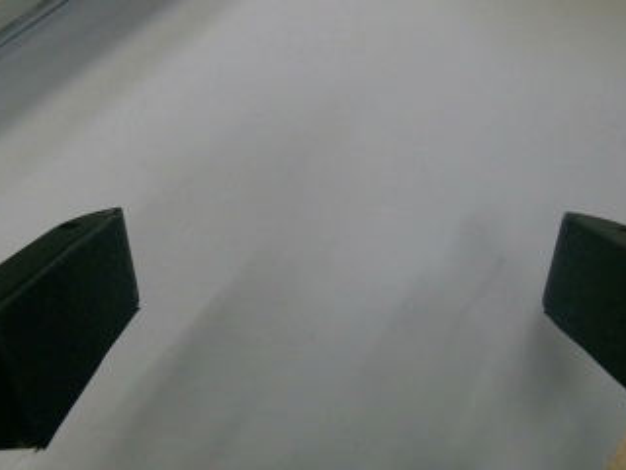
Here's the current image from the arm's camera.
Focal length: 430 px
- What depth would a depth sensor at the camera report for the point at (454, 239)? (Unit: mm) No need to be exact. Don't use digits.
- One hundred twenty-seven millimetres
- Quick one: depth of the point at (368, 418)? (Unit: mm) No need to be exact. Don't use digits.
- One hundred seven millimetres
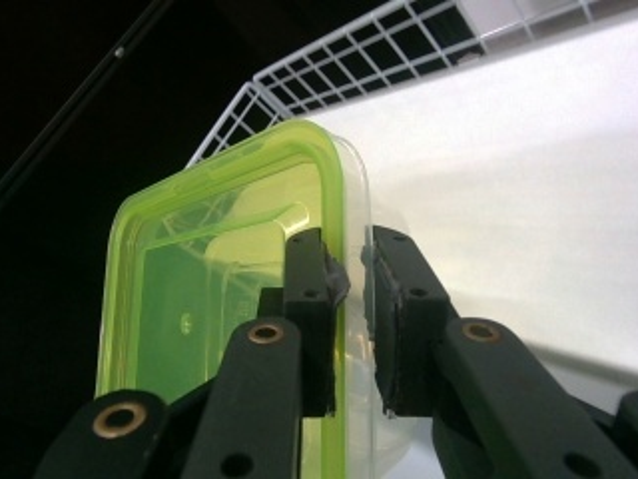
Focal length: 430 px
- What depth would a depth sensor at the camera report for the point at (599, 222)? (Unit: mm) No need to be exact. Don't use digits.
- One hundred forty-two millimetres
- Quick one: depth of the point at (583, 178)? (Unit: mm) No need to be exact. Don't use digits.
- One hundred fifty-five millimetres
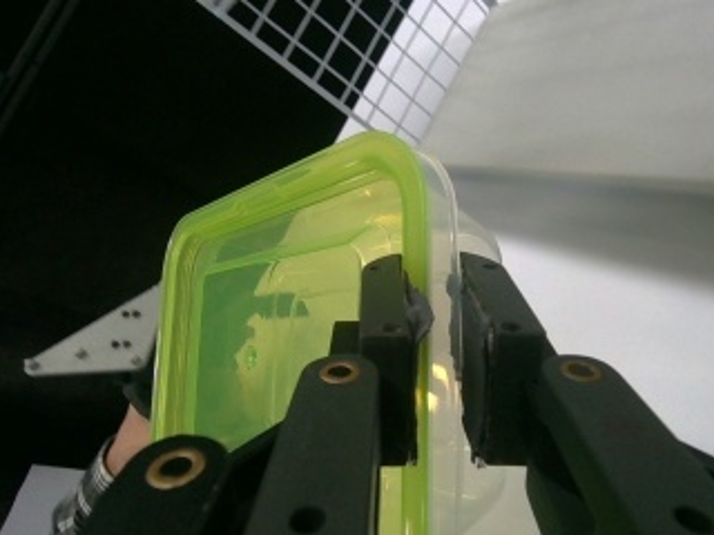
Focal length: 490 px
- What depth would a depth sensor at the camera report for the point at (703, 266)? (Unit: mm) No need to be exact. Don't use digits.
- One hundred ninety-three millimetres
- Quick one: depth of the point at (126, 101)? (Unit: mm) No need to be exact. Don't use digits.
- One thousand seventy-five millimetres
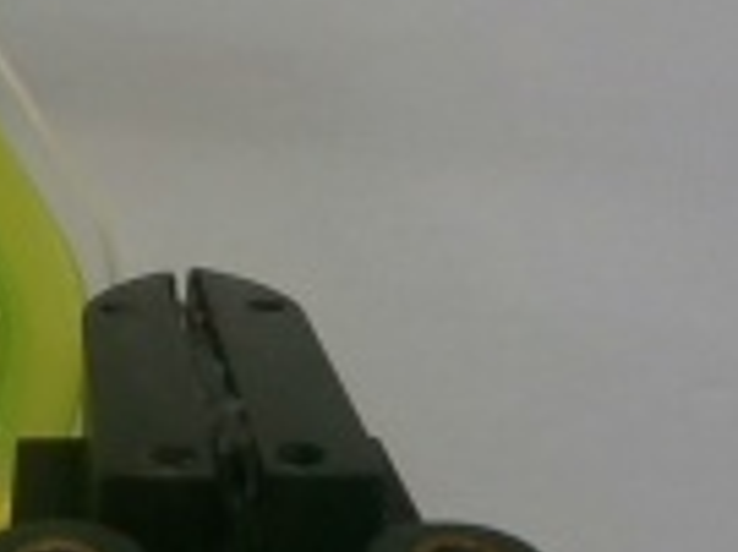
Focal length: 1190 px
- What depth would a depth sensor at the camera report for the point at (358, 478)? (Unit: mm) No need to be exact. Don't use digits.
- Eighty millimetres
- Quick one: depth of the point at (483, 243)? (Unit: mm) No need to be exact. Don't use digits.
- One hundred seventy-seven millimetres
